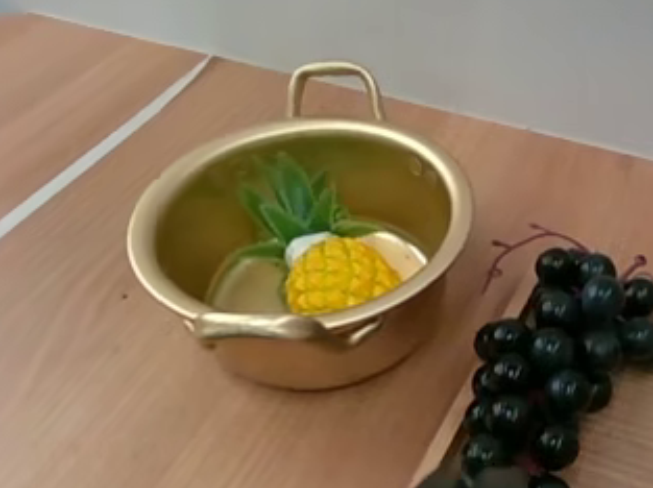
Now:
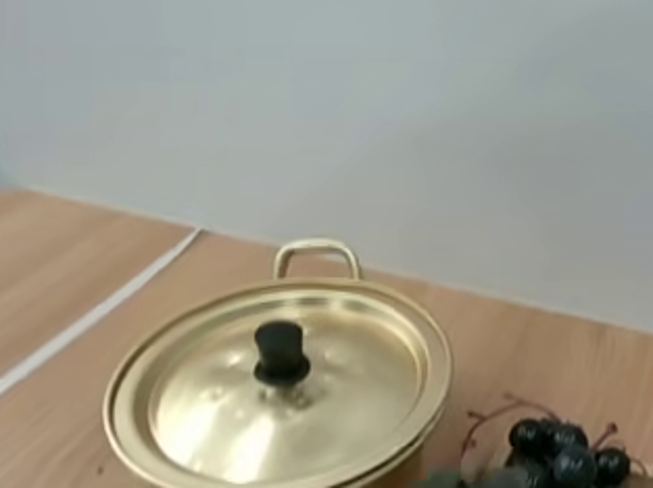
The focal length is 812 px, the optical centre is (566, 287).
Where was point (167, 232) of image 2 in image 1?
[179, 59]
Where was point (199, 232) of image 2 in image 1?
[211, 59]
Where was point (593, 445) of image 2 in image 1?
[621, 276]
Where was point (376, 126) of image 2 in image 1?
out of view
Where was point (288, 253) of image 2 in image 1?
[303, 75]
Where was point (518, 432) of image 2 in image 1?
[544, 262]
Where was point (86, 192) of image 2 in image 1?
[91, 16]
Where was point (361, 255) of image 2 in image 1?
[379, 81]
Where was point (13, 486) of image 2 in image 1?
[42, 311]
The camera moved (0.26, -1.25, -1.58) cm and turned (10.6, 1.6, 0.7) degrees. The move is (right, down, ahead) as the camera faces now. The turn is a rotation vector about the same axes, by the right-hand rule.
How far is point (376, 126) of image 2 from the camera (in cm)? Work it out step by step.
Same point in image 1: out of view, so can't triangulate
Estimated depth ≈ 55.9 cm
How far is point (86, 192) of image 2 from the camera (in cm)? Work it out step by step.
Same point in image 1: (91, 16)
Lens distortion: too large to triangulate
Estimated depth ≈ 68.2 cm
